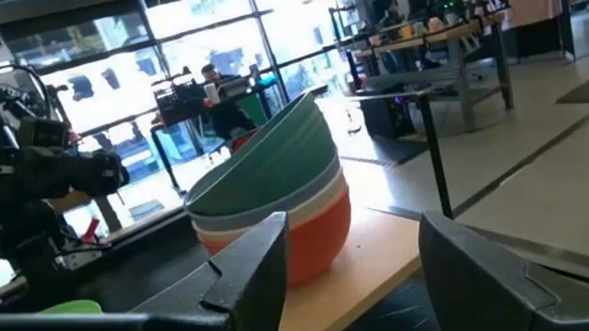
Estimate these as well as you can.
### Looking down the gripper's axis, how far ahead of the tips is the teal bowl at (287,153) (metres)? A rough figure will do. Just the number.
0.20

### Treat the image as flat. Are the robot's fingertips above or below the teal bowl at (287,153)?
below

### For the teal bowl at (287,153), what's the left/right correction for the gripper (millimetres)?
40 left

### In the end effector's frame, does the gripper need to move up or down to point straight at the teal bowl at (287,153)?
down

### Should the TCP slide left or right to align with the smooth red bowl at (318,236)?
left

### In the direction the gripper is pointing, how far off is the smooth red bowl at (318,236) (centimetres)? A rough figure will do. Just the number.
21

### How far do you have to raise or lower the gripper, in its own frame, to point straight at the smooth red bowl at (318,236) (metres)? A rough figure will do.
0.12 down

